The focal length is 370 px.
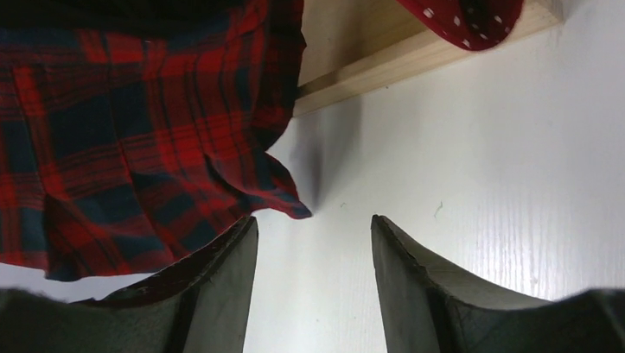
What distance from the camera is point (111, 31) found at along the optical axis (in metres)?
0.22

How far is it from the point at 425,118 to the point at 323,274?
0.24 meters

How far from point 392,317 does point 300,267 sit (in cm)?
43.5

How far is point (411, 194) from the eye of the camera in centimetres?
39.9

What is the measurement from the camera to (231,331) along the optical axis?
10.1 centimetres

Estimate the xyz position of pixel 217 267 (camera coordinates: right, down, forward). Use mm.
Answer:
(-23, 22, 91)

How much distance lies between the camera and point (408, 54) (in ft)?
1.18

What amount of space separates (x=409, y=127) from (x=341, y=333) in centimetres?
26.4

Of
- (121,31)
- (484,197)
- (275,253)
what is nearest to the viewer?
(121,31)

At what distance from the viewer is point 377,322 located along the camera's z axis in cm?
41.9

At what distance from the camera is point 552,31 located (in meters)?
0.31

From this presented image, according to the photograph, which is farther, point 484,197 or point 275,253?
point 275,253

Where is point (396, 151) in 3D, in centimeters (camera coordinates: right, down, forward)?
(9.4, -2.8, 42.0)

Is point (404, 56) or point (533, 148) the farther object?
point (404, 56)

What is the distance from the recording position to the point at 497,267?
32.3 cm

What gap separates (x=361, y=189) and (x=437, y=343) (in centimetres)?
39.0

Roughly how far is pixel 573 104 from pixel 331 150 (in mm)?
280

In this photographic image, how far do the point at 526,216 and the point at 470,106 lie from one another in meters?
0.11

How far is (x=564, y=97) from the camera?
295 mm

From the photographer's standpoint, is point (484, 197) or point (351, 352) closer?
point (484, 197)

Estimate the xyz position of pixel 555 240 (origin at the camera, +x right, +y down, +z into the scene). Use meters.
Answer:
(0.192, 0.051, 0.291)

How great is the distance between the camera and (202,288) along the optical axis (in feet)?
0.26

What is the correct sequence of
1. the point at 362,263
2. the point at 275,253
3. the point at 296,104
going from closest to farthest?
the point at 362,263, the point at 296,104, the point at 275,253
